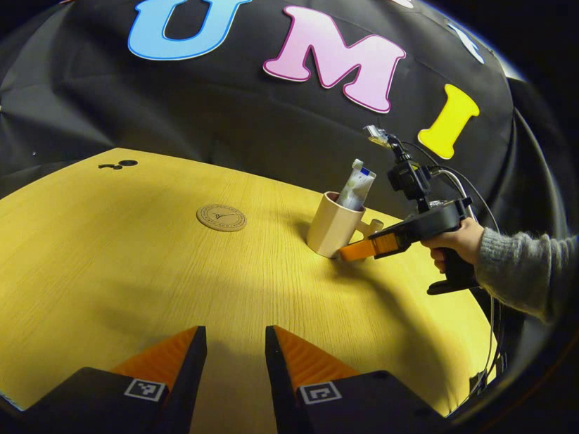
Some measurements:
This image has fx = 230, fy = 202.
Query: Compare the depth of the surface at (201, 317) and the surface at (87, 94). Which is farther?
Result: the surface at (87, 94)
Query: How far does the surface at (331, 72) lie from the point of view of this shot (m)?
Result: 0.464 metres
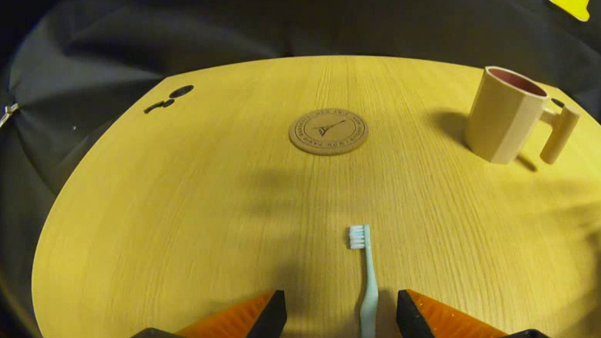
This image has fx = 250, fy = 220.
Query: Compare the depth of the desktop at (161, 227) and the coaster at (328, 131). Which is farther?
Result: the coaster
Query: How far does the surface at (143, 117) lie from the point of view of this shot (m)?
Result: 0.393 metres
